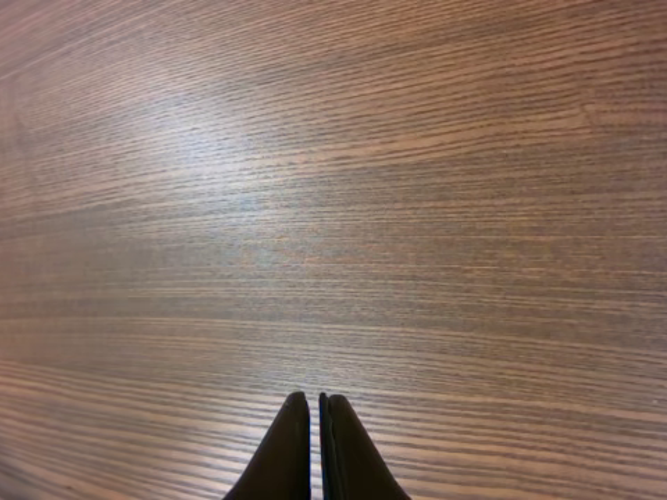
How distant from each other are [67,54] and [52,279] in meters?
0.162

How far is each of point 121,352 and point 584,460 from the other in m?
0.286

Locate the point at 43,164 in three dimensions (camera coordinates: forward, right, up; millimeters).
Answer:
(320, -210, 62)

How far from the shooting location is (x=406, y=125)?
0.217 metres

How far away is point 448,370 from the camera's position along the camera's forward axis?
8.85 inches

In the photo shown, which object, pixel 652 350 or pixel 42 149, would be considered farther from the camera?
pixel 42 149

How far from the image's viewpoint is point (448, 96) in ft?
0.682

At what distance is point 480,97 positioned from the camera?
0.665 feet

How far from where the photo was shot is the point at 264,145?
248 millimetres

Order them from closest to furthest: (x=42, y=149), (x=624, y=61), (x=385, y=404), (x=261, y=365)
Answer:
(x=624, y=61) < (x=385, y=404) < (x=261, y=365) < (x=42, y=149)

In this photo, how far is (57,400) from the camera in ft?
1.151

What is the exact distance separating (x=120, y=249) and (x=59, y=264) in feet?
0.217

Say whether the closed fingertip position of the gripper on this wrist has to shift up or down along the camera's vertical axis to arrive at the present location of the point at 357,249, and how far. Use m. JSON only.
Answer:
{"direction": "up", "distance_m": 0.035}

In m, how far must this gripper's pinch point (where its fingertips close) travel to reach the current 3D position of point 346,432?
0.023

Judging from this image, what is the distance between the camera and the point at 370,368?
0.791ft

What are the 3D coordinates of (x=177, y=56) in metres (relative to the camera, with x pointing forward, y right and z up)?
(0.263, -0.093, 0.115)

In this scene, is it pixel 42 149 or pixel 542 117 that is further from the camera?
pixel 42 149

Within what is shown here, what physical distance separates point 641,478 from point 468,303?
104 millimetres

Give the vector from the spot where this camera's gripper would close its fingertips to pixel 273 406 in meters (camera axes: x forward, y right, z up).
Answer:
(0.174, -0.034, -0.059)

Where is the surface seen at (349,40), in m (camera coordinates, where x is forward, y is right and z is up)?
(0.222, 0.008, 0.103)

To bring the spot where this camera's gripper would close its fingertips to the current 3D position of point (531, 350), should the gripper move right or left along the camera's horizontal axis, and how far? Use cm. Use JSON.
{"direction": "right", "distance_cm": 9.3}

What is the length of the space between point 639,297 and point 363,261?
12.2 centimetres

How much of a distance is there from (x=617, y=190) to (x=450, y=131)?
0.074m

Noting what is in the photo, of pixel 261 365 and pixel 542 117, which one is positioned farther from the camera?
pixel 261 365

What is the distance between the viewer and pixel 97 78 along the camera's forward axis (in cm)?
28.9

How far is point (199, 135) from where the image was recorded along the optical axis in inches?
10.39

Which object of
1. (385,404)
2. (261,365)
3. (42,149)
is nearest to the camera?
(385,404)
